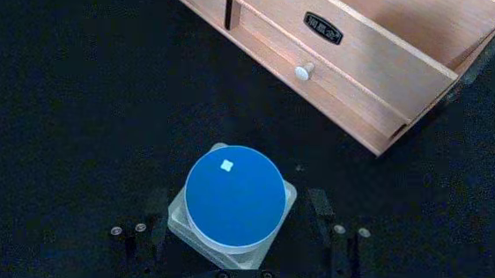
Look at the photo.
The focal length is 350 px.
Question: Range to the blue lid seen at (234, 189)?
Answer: 18.0 cm.

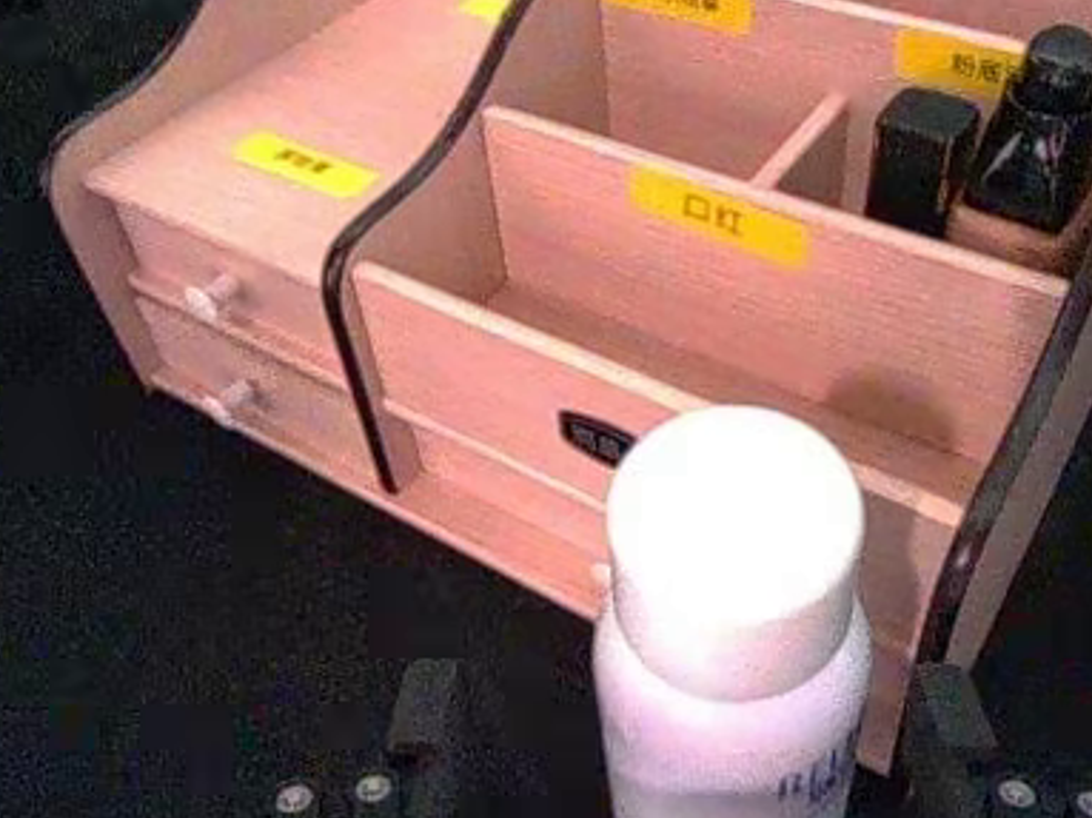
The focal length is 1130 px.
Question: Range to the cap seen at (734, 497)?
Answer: 15.3 cm.

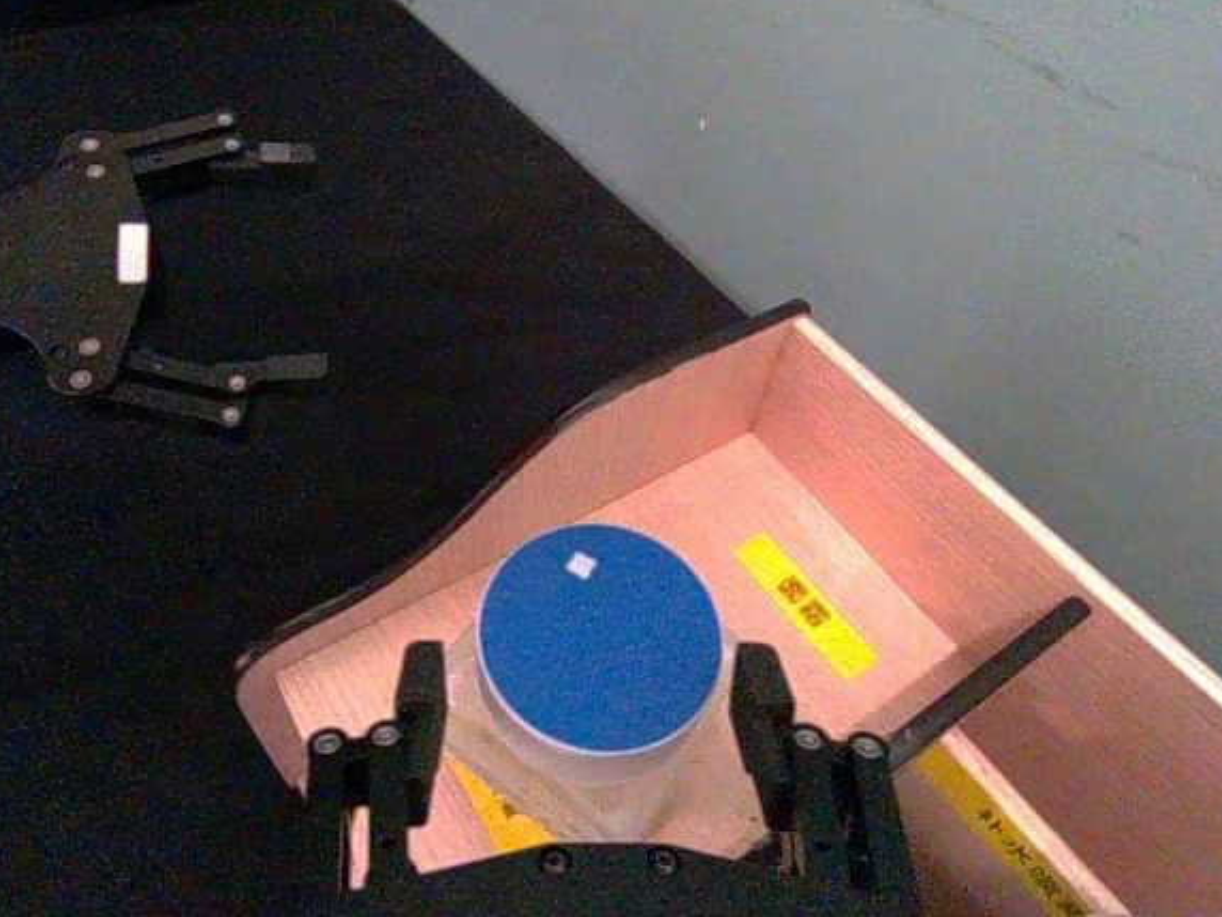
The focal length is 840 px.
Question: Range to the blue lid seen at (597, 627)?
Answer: 15.6 cm.

